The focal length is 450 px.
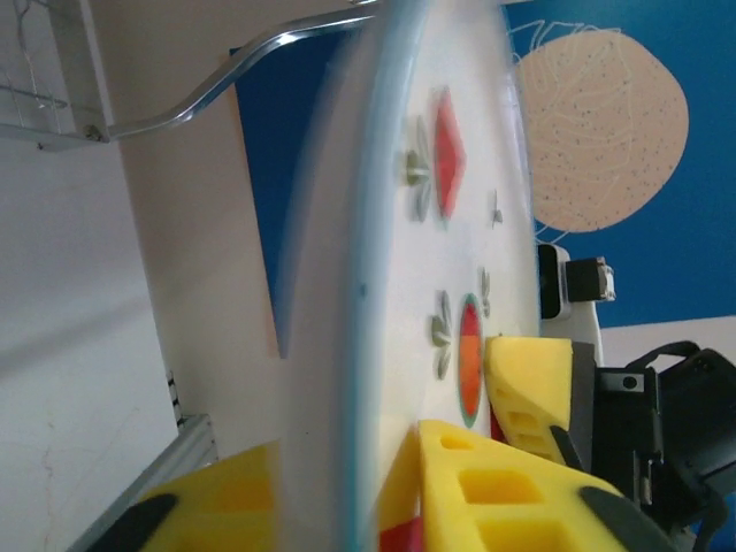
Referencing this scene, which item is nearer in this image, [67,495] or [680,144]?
[67,495]

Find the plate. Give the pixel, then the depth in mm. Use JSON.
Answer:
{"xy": [482, 173], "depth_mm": 162}

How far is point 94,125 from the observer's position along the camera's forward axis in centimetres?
40.7

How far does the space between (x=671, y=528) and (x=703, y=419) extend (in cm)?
7.0

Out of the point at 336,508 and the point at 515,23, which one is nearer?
the point at 336,508

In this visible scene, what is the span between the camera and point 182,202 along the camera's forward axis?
2.012 ft

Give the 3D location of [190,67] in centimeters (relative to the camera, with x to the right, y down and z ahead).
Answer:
(-23.1, -26.9, 58.1)

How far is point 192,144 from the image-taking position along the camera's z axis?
0.60 m

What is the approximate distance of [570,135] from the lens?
55.8 centimetres

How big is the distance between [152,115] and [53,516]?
471 mm

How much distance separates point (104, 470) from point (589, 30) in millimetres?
724

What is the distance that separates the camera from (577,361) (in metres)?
0.17

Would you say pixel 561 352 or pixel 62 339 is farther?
pixel 62 339

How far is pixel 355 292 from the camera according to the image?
0.226 feet

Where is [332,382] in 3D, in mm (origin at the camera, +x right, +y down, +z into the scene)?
(-5, 16, 66)

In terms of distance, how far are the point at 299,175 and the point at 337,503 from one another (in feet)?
1.84

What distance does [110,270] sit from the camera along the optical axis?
0.49 m

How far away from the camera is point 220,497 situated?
0.06 meters
